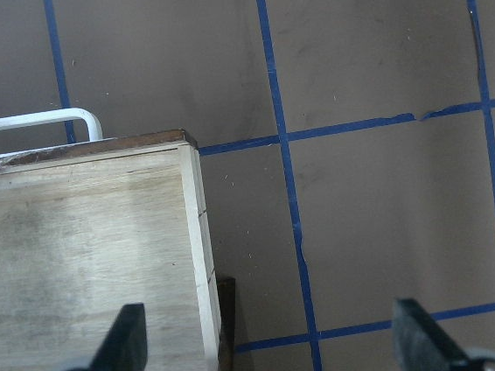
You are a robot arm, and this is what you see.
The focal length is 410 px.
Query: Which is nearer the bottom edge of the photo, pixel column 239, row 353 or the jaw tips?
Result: pixel column 239, row 353
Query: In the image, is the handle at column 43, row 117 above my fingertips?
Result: yes
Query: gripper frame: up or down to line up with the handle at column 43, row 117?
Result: up
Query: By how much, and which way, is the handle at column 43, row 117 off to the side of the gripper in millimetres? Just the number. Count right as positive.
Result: -170
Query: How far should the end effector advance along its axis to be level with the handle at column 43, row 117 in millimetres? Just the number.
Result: 176
